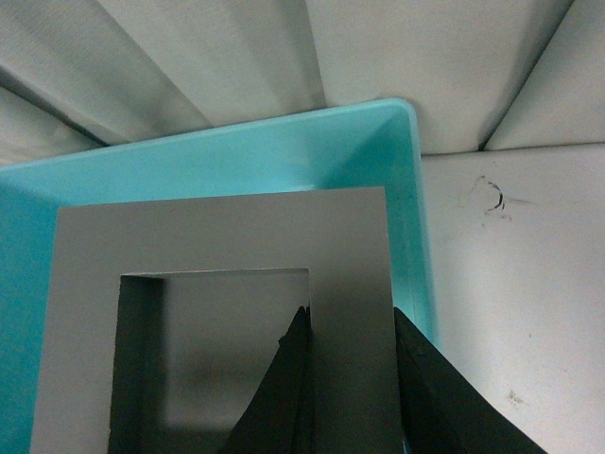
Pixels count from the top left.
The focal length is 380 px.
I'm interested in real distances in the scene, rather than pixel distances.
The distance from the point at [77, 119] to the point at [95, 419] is 26 cm.
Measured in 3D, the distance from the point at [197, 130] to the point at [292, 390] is 24 cm.
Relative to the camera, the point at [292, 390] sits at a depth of 7 cm.
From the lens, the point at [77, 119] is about 28 cm away.
